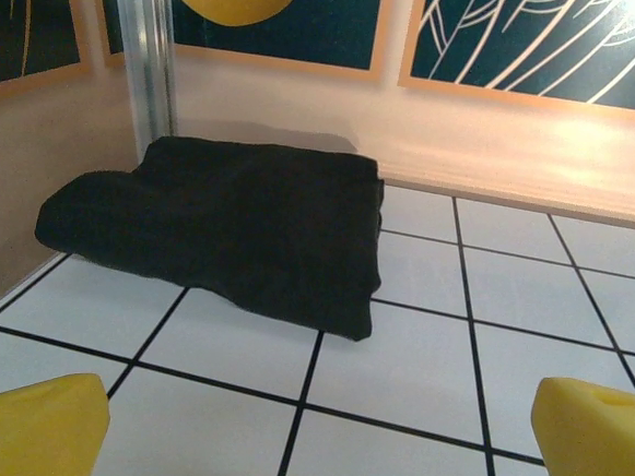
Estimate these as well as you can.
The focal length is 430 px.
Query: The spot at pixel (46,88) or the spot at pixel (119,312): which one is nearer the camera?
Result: The spot at pixel (119,312).
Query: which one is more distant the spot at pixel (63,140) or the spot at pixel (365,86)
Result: The spot at pixel (365,86).
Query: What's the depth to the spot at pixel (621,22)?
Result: 38.3 centimetres.
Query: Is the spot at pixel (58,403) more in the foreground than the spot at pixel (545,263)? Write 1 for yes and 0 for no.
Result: 1
